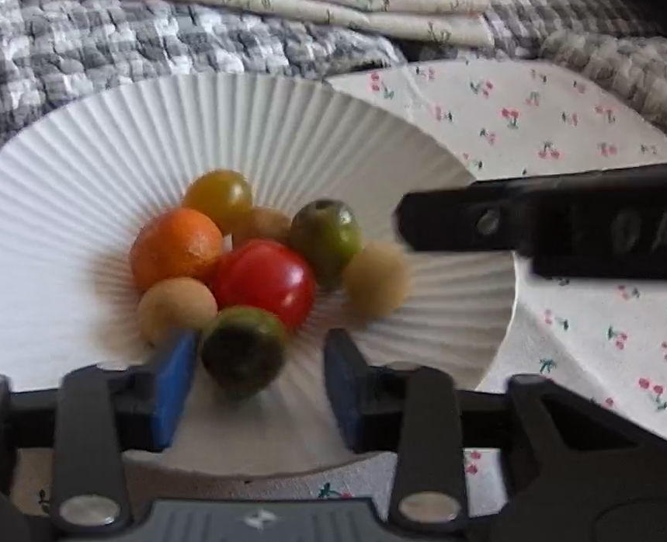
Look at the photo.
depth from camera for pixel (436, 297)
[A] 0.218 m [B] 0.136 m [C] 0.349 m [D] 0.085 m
A
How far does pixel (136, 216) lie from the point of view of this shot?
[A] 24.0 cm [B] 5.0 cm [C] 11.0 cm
A
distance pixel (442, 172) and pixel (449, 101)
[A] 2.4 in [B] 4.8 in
B
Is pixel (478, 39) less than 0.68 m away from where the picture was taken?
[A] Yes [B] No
A
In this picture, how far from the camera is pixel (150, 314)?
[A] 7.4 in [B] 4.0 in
A
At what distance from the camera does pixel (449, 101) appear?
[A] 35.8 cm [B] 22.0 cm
A
